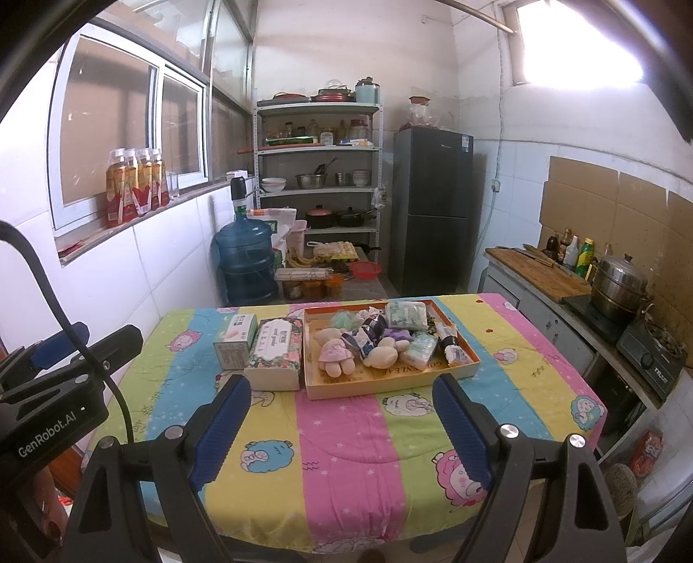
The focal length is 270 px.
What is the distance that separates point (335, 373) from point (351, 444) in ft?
0.407

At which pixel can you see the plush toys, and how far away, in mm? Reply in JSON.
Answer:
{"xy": [336, 353], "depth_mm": 434}

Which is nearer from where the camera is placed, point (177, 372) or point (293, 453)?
point (293, 453)

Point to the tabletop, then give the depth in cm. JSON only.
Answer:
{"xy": [338, 455], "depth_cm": 31.2}

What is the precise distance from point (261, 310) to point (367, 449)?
429 millimetres

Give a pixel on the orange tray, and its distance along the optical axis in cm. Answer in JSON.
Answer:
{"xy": [368, 386], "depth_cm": 39.6}

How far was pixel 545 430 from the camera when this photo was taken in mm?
300

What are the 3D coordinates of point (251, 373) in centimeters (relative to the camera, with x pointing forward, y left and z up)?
(38.3, 14.0, -10.8)

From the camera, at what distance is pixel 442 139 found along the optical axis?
1.636 meters

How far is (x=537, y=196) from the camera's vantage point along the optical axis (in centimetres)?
134.6

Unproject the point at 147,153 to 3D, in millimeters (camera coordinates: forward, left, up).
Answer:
(496, 538, 412)

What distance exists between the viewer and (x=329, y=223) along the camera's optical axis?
7.170ft

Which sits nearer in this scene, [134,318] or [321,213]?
[134,318]

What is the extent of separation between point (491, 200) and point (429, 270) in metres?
0.839

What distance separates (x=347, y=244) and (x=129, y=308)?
1512 millimetres

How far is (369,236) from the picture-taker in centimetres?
234.1

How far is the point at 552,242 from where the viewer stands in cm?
123.3

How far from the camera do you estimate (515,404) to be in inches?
14.12

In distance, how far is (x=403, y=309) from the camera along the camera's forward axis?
49.5 centimetres

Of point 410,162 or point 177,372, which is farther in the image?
point 410,162
